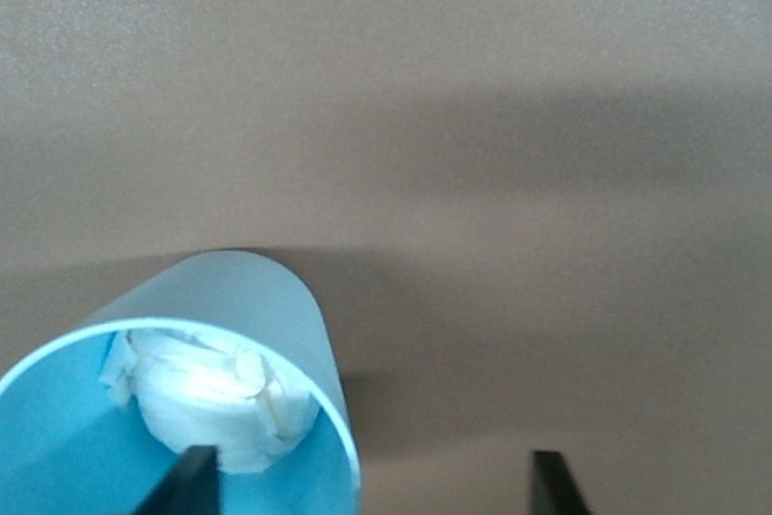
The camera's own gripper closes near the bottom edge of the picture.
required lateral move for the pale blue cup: Left
